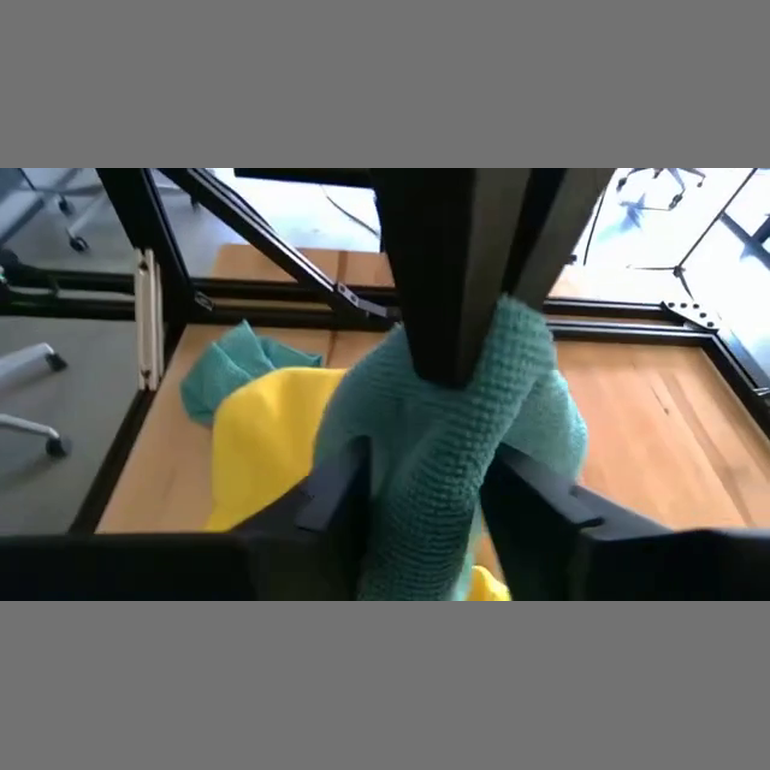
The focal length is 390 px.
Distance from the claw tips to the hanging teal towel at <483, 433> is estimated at 4 cm.
